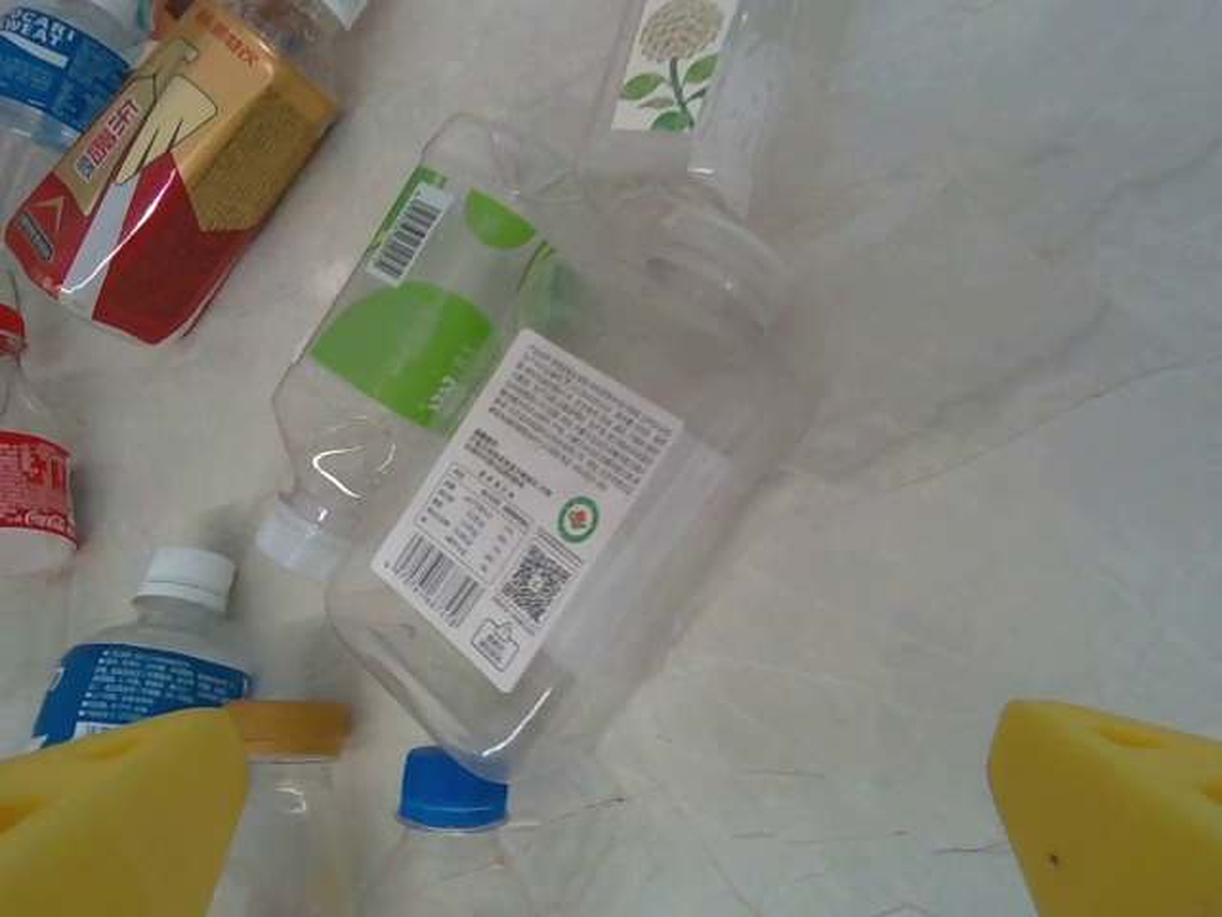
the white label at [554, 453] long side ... 0.083m
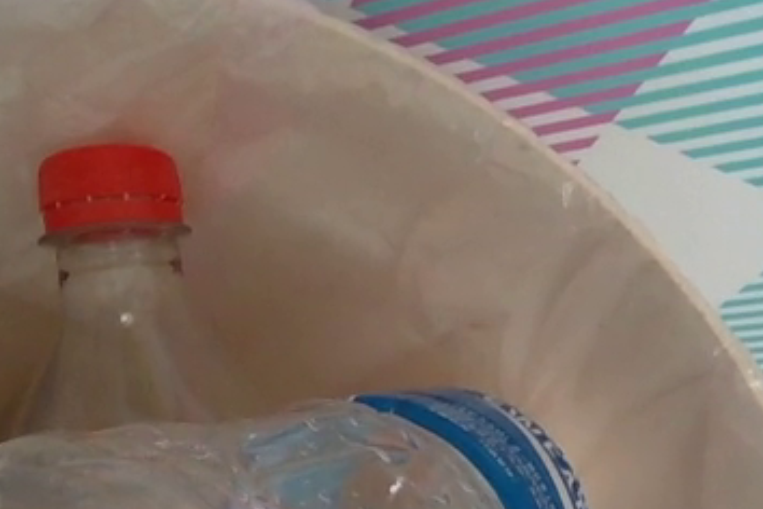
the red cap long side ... 0.029m
